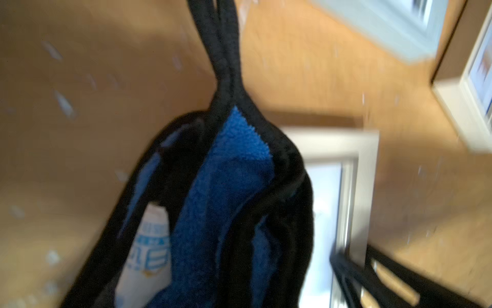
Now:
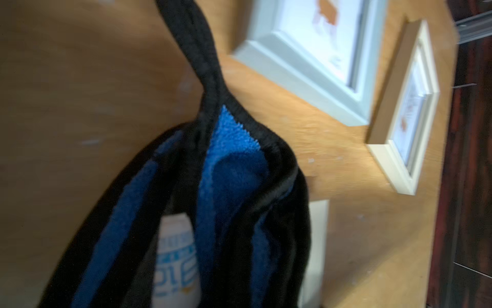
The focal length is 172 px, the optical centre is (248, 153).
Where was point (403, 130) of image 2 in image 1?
[486, 72]
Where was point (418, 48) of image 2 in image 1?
out of view
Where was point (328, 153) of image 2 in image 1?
[383, 94]
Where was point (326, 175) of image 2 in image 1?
[380, 118]
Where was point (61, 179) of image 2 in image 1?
[157, 95]
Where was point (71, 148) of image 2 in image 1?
[162, 71]
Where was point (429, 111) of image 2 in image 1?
out of view
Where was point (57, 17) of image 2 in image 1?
out of view
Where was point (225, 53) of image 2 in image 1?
out of view
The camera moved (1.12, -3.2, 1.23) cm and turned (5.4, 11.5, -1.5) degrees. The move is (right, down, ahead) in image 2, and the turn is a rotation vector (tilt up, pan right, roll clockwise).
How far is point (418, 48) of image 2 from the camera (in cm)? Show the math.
In image 1: out of view, so can't triangulate
Depth ~ 24.6 cm
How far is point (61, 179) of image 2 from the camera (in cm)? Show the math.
In image 1: (157, 95)
Lens distortion: small
Corrected for the turn = (157, 95) rotated by (-5.4, -11.5, 1.5) degrees = (112, 103)
Parallax in y = 103 - 179 = -76 px
Pixels from centre = 103 - 153 = -50 px
Depth = (focal length * move down - pixels from centre * move ahead) / parallax = (172 * (-3.2) - (-50) * 1.23) / (-76) = (-550.4 - (-61.5)) / (-76) = -488.9 / (-76) = 6.4 cm
